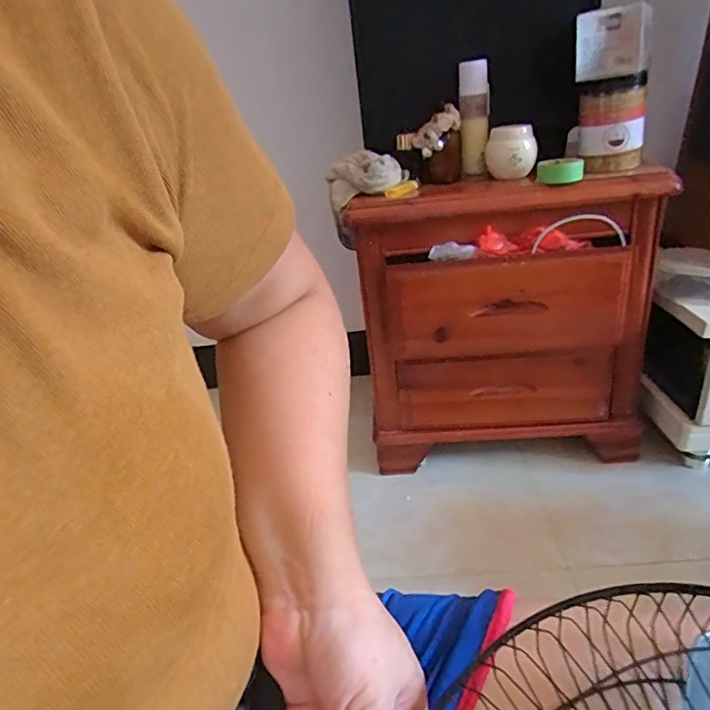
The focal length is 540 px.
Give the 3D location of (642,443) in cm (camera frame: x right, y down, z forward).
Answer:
(49.9, 15.3, 94.0)

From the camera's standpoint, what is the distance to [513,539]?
2.746 feet

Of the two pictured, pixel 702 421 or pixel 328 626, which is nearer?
pixel 328 626

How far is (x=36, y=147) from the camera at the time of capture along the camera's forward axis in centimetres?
15.6

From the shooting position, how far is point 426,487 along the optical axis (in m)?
0.948

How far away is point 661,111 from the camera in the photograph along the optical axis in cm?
103.4

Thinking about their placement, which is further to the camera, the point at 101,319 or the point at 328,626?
the point at 328,626

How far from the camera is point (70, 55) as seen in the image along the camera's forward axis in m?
0.169

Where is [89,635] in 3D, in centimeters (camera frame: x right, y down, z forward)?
(-6.9, 7.3, 14.1)

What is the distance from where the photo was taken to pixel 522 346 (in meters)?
0.816

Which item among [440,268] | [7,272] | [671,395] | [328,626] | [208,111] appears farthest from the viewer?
[671,395]

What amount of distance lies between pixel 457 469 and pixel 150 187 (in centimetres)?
84.9

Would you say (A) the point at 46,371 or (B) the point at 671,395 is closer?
(A) the point at 46,371

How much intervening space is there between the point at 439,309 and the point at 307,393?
19.74 inches

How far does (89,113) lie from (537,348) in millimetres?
742

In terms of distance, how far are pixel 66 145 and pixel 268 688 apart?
259 mm

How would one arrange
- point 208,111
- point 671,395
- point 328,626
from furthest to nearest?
point 671,395 > point 328,626 > point 208,111

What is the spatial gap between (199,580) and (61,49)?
0.554 ft

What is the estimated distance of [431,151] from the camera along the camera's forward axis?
805 mm

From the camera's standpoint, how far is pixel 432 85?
2.733ft

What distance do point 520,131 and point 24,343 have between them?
0.789m

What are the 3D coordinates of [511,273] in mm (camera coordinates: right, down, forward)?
(222, -116, 769)

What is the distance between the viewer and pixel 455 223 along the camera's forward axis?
2.524 feet
